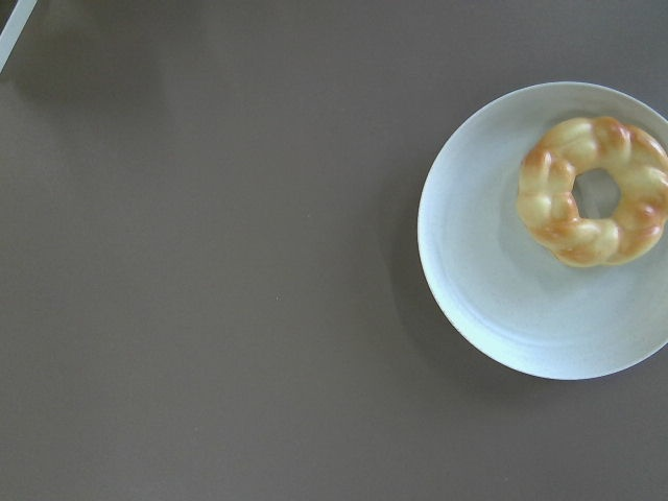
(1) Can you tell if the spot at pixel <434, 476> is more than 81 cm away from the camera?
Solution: no
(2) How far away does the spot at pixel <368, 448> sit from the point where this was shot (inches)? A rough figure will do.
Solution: 14 in
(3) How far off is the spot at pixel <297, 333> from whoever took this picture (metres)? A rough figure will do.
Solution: 0.35 m
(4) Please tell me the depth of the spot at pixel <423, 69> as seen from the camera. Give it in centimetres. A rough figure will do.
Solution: 36 cm
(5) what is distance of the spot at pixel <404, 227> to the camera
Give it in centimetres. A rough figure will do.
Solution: 35 cm
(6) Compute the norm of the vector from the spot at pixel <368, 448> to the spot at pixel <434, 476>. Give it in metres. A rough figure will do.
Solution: 0.05 m
